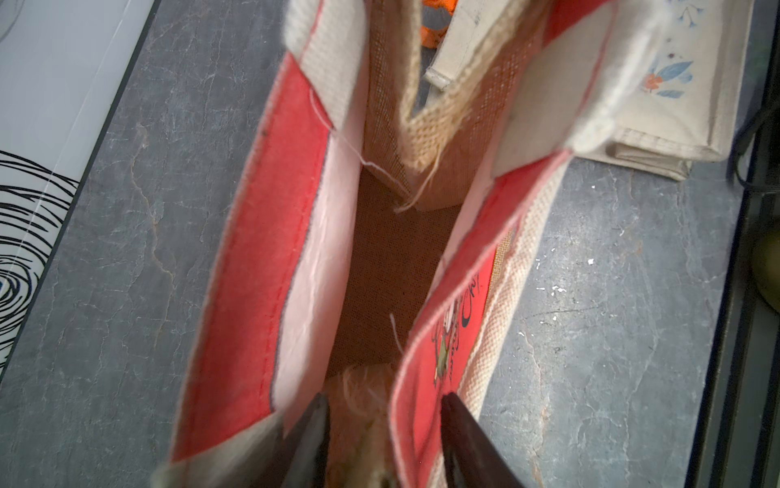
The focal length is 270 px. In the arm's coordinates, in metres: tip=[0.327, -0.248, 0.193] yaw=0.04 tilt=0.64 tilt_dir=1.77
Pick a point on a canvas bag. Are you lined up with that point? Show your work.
Canvas bag: pixel (326, 261)
Where the gripper would land if lowered vertically: (409, 330)
Error right in the image ≈ -0.022 m
Error up in the image ≈ 0.046 m
Image right, in the arm's axes = (cos(yaw), sin(yaw)) = (cos(0.04), sin(0.04)) = (0.999, 0.040)
Image up, in the arm's axes = (-sin(yaw), cos(yaw)) = (-0.040, 0.999)
Move = error right * image right + error up * image up = -0.022 * (0.999, 0.040) + 0.046 * (-0.040, 0.999) = (-0.024, 0.045) m
Target = tip + move = (0.327, -0.248) + (-0.024, 0.045) = (0.303, -0.203) m
Distance to move = sqrt((-0.024)^2 + 0.045^2) = 0.051 m
Lined up (within 0.02 m)? 0.051 >= 0.02, so no
